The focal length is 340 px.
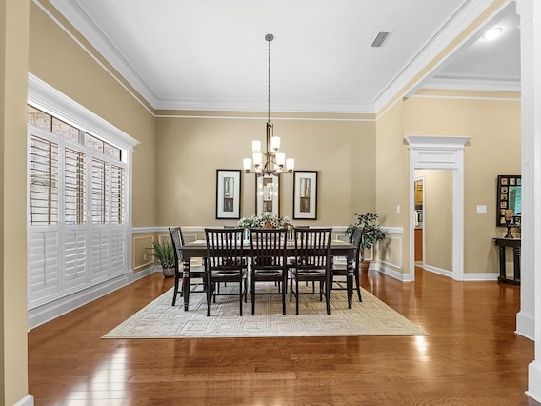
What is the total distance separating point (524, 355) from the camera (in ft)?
8.38

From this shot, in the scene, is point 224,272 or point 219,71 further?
point 219,71

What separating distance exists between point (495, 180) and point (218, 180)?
490 centimetres

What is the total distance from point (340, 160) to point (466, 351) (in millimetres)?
4601

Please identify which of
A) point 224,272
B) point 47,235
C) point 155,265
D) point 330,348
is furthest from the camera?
point 155,265

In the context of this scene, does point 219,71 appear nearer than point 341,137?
Yes

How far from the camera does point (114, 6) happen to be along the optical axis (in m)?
3.64

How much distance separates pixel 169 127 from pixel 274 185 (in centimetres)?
235

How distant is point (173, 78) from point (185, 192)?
2.11 m

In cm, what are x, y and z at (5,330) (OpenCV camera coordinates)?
(-122, 59, 158)

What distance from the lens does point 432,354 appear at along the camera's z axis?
260 centimetres

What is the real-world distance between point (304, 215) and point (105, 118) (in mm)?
3855

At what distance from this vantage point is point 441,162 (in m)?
5.75

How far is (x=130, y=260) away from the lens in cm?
541

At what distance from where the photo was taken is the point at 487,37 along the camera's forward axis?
4.10 metres

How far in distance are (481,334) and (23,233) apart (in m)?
3.54

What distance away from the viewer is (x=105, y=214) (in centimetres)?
466

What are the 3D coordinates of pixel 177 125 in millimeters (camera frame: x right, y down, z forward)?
(-1810, -1514, 6674)

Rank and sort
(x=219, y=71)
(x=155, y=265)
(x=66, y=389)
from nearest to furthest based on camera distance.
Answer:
(x=66, y=389) < (x=219, y=71) < (x=155, y=265)

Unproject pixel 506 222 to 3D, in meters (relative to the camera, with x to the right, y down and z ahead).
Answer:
(3.89, 0.32, 5.62)

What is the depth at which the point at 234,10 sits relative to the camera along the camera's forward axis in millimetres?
3690

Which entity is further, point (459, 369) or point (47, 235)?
point (47, 235)

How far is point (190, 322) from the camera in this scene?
3346mm
